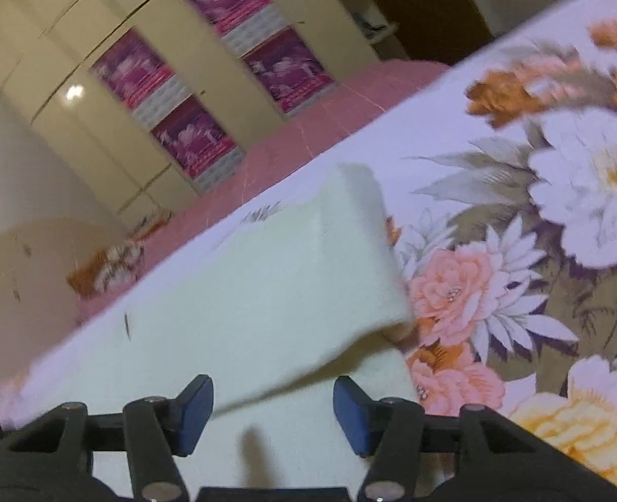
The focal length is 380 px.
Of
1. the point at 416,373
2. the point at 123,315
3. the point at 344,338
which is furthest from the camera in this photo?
the point at 123,315

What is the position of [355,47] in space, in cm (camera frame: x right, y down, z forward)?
(32.2, -132.6, 221.0)

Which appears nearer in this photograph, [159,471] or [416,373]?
[159,471]

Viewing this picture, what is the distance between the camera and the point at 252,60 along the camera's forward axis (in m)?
2.15

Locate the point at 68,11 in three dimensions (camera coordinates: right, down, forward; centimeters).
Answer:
(-146.0, -161.2, 171.6)

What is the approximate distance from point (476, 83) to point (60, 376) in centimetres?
56.1

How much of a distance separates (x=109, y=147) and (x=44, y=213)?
25.86 inches

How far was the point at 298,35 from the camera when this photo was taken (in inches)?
83.55

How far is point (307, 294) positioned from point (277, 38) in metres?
2.34

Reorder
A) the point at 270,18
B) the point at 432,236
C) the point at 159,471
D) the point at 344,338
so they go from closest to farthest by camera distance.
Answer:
the point at 159,471
the point at 344,338
the point at 432,236
the point at 270,18

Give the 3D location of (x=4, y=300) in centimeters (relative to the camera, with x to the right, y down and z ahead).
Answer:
(-128.9, 16.6, 123.3)

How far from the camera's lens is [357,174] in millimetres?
281

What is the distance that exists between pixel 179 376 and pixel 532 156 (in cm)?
26.5

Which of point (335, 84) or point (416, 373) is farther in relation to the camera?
point (335, 84)

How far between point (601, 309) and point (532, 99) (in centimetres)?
18.6

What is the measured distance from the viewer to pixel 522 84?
0.824 ft

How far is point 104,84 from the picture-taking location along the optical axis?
6.632 ft

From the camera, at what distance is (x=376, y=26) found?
7.957ft

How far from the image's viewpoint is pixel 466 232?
18.4 cm

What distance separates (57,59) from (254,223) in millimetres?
2513

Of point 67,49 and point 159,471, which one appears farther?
point 67,49

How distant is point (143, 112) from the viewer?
2.17m

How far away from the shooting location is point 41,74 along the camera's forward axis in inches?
73.40
